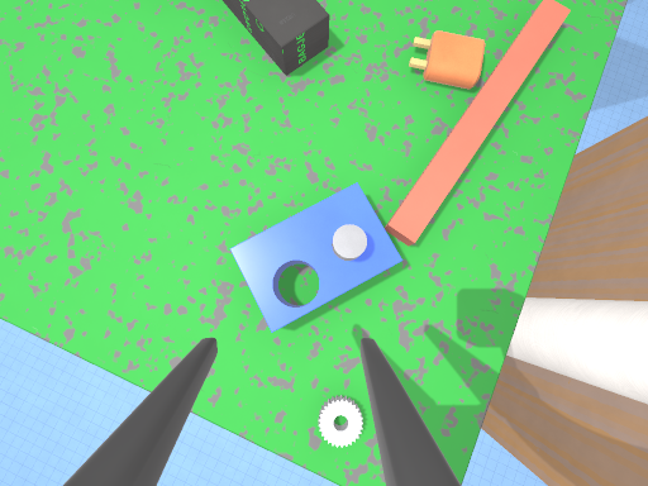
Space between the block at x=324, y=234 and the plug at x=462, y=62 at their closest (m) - 0.129m
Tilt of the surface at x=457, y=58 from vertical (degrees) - 90°
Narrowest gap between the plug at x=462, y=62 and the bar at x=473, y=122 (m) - 0.007m
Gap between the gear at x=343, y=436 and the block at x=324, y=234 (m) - 0.069m
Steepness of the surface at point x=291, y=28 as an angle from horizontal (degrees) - 0°
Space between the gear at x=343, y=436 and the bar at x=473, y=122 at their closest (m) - 0.135m
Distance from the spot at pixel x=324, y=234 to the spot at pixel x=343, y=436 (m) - 0.155m
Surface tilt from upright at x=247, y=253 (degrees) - 90°
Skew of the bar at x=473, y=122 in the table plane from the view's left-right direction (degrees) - 55°
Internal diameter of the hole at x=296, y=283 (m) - 0.035m
